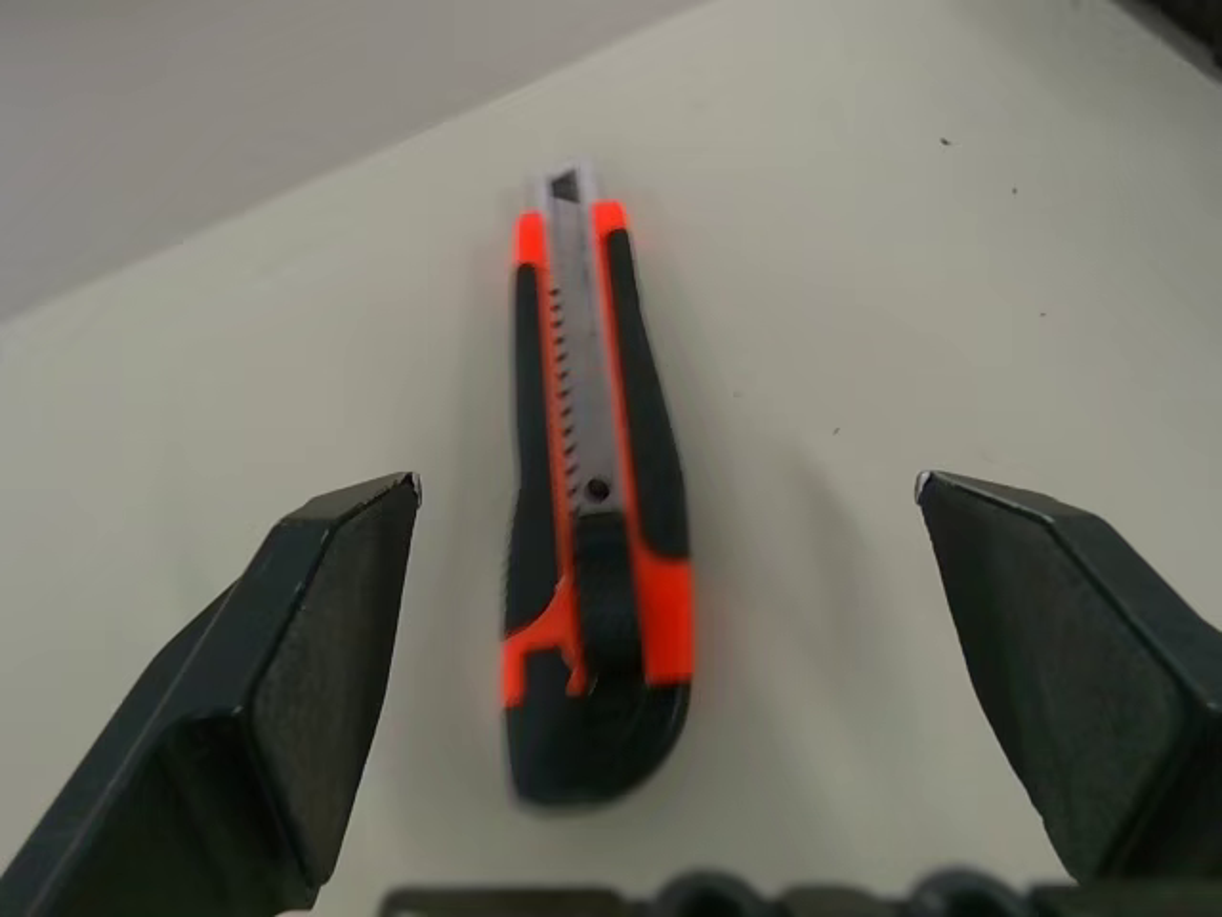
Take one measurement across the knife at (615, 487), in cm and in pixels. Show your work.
Physical size: about 3.3 cm
Edges: (517, 485), (683, 490)
Size in pixels = sqrt((683 - 517)^2 + (490 - 485)^2) = 166 px
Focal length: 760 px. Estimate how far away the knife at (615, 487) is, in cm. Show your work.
Depth = focal length * physical size / size in pixels = 760 * 3.3 / 166 = 15.1 cm
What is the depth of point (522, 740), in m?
0.130
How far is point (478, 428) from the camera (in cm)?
16.7
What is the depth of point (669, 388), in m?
0.167
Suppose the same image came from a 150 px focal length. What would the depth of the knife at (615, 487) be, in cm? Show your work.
Depth = focal length * physical size / size in pixels = 150 * 3.3 / 166 = 3.0 cm
